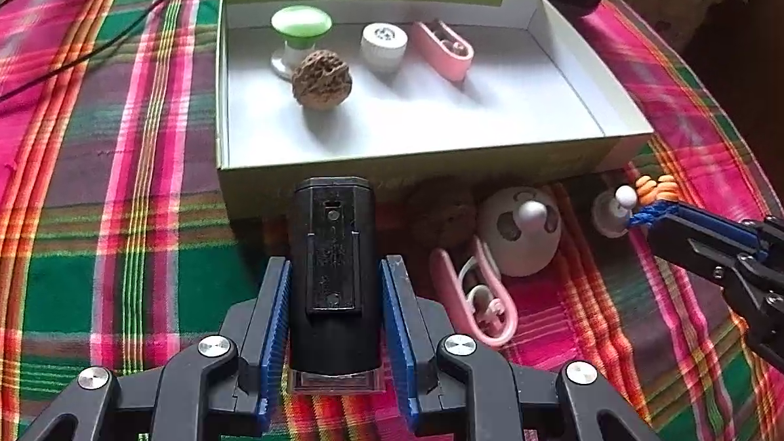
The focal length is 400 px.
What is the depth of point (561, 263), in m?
0.169
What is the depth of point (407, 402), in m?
0.068
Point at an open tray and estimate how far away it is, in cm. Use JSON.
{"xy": [400, 159], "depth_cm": 15.5}
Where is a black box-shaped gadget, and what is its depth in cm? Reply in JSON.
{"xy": [332, 277], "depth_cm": 10.8}
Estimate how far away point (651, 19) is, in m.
0.621
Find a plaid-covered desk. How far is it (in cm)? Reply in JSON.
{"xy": [72, 211], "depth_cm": 16.2}
